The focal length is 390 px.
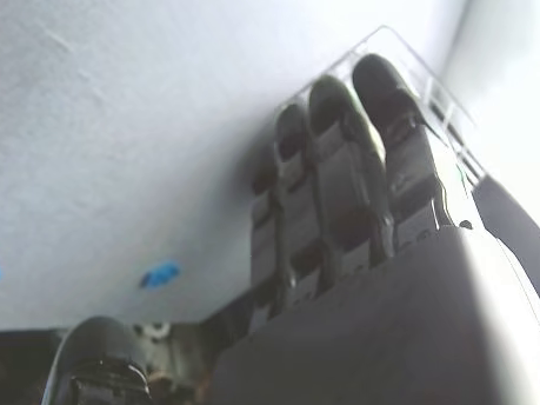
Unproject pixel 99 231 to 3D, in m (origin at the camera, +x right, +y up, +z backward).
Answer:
(-0.158, -0.028, -0.374)

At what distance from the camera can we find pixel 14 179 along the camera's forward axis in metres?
0.268

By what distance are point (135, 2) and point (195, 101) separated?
0.307 ft

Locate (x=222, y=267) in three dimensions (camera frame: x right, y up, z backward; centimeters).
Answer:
(-8.4, -11.7, -69.2)

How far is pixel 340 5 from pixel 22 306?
41.1 centimetres

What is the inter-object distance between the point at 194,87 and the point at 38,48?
10.5 centimetres

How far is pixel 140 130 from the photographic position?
0.298 metres

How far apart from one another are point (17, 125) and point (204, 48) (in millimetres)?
122

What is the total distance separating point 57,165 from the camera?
280mm

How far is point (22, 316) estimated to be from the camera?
0.419 meters

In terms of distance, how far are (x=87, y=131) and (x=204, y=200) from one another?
0.185 m

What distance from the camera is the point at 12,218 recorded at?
296 millimetres

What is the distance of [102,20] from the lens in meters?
0.218

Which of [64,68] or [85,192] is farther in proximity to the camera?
[85,192]

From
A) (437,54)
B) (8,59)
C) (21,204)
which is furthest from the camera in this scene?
(437,54)

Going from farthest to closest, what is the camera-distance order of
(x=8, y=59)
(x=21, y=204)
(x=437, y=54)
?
(x=437, y=54) > (x=21, y=204) > (x=8, y=59)

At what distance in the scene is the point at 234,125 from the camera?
36.1 cm

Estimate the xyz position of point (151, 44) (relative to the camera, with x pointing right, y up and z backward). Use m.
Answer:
(-0.070, 0.093, -0.246)

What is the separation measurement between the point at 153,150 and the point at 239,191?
0.163 meters

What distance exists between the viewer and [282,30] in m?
0.299

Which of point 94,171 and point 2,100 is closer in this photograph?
point 2,100

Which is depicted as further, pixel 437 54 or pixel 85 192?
pixel 437 54

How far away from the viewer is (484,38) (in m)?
0.440
